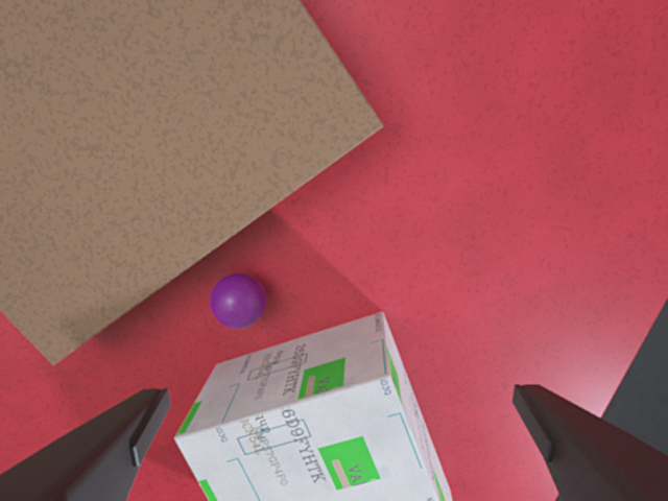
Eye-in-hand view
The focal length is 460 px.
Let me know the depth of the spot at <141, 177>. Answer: Approx. 24.6 centimetres
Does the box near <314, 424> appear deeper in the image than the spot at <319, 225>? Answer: No
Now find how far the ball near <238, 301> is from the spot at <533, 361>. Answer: Approx. 20.3 centimetres
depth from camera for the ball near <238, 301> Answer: Approx. 27.6 centimetres
